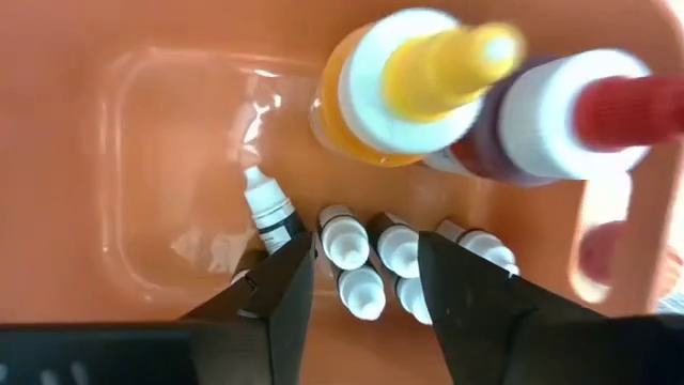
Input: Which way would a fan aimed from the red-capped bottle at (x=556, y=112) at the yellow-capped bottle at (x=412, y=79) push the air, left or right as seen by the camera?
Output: Left
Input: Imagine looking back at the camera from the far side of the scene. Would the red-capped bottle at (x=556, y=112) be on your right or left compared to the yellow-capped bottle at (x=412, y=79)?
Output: Left
